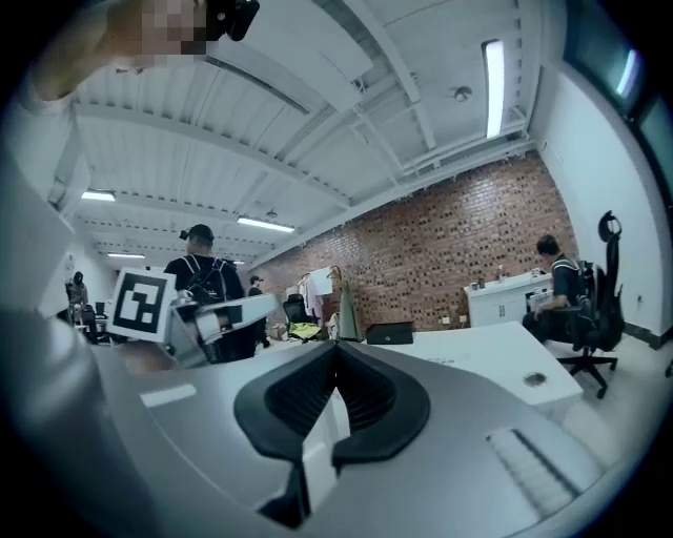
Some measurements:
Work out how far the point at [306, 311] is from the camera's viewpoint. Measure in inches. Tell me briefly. The point at [306, 311] is at a depth of 111.3 inches.
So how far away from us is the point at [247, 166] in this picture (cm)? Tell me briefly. In this image, the depth of the point at [247, 166] is roughly 179.8 centimetres.
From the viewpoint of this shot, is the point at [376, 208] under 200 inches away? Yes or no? yes
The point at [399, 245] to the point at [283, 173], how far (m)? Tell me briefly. The distance separating the point at [399, 245] and the point at [283, 173] is roughly 1.986 metres.
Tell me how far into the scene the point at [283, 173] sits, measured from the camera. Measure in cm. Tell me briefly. The range from the camera to the point at [283, 173] is 188.8 centimetres.
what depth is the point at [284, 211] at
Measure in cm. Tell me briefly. Looking through the camera, the point at [284, 211] is about 315.8 centimetres away.
